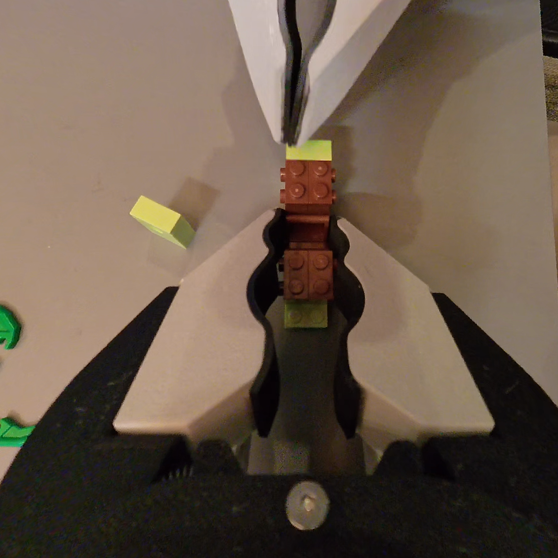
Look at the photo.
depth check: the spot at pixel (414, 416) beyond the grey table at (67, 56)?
no
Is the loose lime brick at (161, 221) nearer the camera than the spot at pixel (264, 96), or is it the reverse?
spot at pixel (264, 96)
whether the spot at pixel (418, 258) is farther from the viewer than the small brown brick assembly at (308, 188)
yes
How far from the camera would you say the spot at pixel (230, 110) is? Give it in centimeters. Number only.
16.2
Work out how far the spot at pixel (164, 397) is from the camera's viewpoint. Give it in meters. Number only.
0.072
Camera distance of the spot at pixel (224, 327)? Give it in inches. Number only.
3.4
